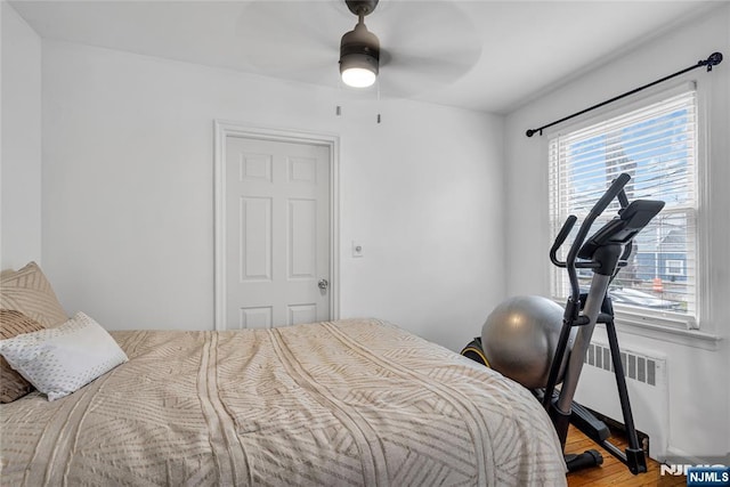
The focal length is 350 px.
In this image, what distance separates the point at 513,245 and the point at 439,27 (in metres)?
2.12

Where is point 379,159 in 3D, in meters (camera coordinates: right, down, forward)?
(0.12, -0.72, 2.96)

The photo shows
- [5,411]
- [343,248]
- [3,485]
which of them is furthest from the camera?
[343,248]

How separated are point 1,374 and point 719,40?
3631 mm

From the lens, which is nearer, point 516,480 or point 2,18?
point 516,480

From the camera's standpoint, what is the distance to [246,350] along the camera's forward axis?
1.90 meters

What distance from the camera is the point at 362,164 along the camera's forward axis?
2.89 m

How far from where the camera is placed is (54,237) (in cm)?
214

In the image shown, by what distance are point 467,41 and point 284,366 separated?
88.2 inches

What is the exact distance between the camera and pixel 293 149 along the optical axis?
2.75 m

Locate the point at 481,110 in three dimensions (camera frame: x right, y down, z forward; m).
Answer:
(1.12, -1.27, 3.30)

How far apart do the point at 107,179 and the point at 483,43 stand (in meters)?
2.57

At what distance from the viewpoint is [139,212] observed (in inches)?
91.2

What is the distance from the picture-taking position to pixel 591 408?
2.47 meters

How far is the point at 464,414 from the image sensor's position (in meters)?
1.21

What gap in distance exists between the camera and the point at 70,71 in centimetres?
218

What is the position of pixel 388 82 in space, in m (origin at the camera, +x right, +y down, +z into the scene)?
(0.16, -1.12, 2.41)

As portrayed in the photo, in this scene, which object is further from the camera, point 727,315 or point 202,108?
point 202,108

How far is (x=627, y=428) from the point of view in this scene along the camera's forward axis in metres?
1.66

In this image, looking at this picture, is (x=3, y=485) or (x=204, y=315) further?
(x=204, y=315)

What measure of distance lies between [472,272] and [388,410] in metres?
2.32

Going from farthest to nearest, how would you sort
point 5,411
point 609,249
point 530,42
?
point 530,42 > point 609,249 > point 5,411

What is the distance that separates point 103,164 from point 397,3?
2.05m
